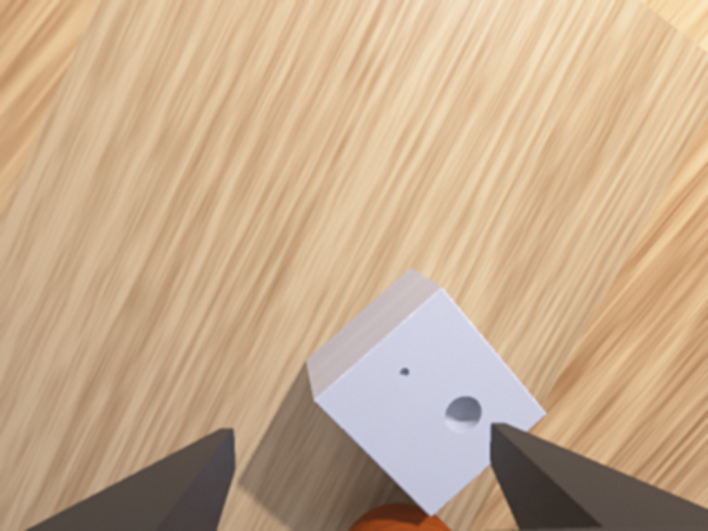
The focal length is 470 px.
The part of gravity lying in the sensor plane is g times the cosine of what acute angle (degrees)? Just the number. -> 76
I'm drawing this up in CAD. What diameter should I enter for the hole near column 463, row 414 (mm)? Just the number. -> 17
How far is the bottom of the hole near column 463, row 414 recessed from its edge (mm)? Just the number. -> 10
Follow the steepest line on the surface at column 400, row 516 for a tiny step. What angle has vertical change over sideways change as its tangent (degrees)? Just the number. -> 85
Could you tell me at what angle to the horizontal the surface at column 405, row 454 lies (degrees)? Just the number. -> 0
